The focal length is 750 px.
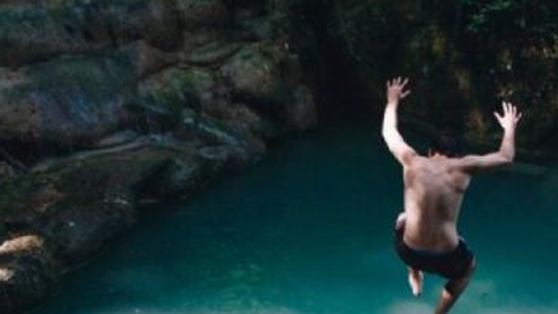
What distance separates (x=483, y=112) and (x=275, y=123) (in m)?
2.99

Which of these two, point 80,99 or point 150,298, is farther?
point 80,99

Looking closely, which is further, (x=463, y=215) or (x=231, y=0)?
(x=231, y=0)

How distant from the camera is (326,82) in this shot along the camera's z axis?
12.0 metres

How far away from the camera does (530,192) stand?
906cm

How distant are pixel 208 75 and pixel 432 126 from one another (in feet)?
10.9

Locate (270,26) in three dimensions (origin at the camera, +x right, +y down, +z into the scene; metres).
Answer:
(-0.13, -1.98, 11.38)

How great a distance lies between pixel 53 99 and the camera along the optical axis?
9.03m

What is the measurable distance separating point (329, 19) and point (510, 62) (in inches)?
119

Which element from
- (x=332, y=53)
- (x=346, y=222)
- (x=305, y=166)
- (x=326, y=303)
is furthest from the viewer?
(x=332, y=53)

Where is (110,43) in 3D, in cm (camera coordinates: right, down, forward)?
(-220, -149, 996)

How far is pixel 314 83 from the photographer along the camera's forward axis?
1174 cm

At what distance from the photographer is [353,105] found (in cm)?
1195

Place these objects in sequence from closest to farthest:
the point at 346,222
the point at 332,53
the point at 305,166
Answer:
1. the point at 346,222
2. the point at 305,166
3. the point at 332,53

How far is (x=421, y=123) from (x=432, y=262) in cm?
620

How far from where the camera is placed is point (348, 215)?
8.65m

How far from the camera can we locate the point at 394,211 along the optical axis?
345 inches

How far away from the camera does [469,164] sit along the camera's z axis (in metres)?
4.86

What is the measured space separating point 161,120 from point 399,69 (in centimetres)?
367

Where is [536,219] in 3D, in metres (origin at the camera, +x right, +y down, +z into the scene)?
(2.93, 0.71, 8.44)

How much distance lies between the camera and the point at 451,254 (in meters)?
5.00

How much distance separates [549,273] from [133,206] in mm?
4441

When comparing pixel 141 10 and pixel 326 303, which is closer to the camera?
pixel 326 303
